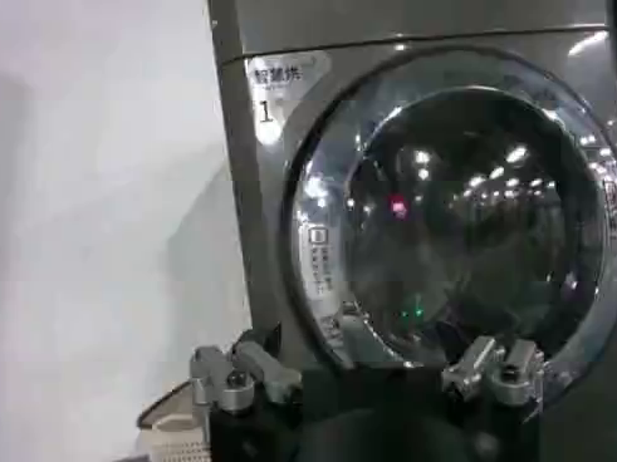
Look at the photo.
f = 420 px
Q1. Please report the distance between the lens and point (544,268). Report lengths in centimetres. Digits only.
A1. 66.0

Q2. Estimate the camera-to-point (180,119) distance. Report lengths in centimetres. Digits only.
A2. 140.5

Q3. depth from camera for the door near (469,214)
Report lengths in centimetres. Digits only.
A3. 66.2

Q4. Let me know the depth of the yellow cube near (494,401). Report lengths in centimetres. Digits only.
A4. no yellow cube visible

